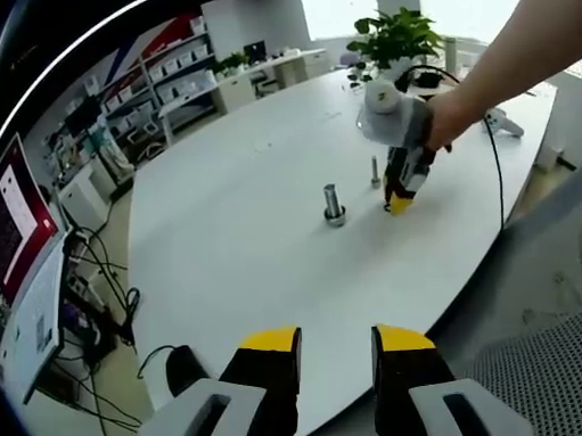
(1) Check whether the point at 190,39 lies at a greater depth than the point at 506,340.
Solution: yep
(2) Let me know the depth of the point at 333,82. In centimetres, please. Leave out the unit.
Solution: 105.0
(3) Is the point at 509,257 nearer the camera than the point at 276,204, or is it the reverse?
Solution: point at 509,257
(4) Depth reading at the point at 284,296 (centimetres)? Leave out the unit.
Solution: 31.7
